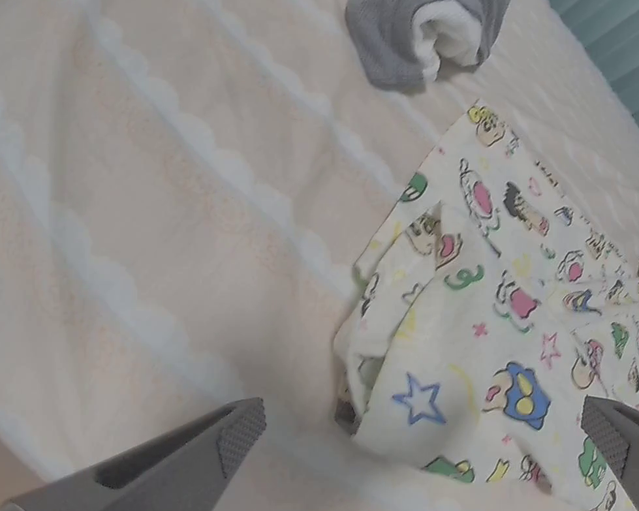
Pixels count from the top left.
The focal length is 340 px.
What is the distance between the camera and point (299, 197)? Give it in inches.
7.3 inches.
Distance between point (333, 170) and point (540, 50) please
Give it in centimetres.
61.7 centimetres.
